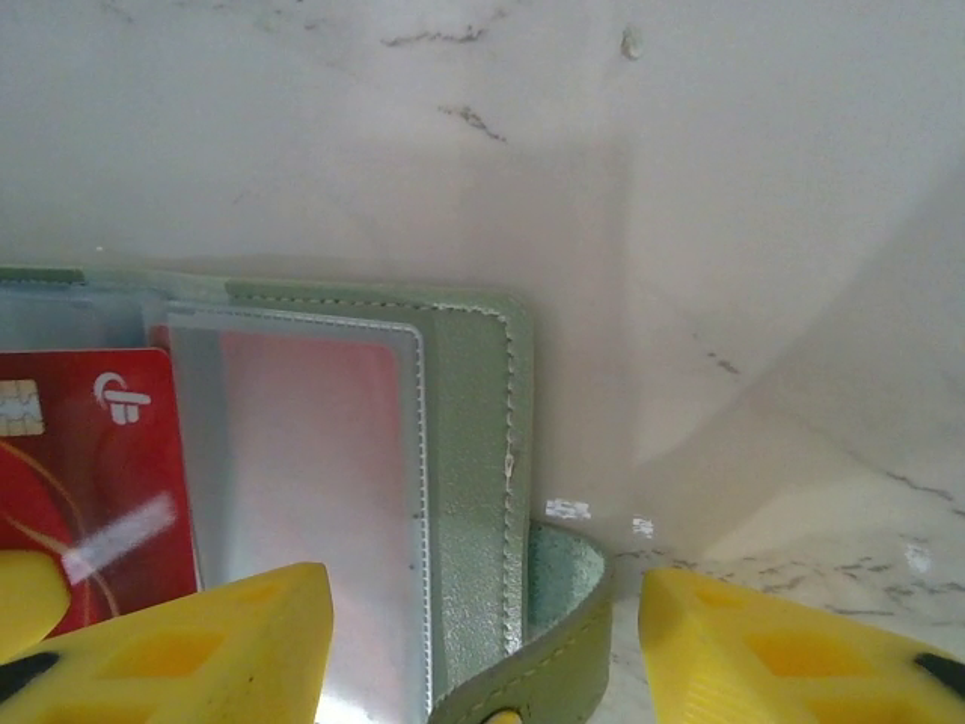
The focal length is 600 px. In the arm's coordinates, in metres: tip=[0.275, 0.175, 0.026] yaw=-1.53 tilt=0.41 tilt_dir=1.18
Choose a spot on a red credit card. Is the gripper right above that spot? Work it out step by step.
Red credit card: at (92, 486)
Where the gripper would land: (515, 550)
Error right in the picture ≈ -0.083 m
Error up in the picture ≈ 0.005 m
Picture right, in the arm's axes = (cos(yaw), sin(yaw)) = (cos(-1.53), sin(-1.53)) = (0.041, -0.999)
Picture up, in the arm's axes = (-sin(yaw), cos(yaw)) = (0.999, 0.041)
Move = error right × picture right + error up × picture up = -0.083 × (0.041, -0.999) + 0.005 × (0.999, 0.041) = (0.002, 0.083) m
Target = tip + move = (0.275, 0.175) + (0.002, 0.083) = (0.277, 0.258) m
Distance to move = √(0.002² + 0.083²) = 0.083 m
Lined up (within 0.02 m)? 0.083 ≥ 0.02, so no
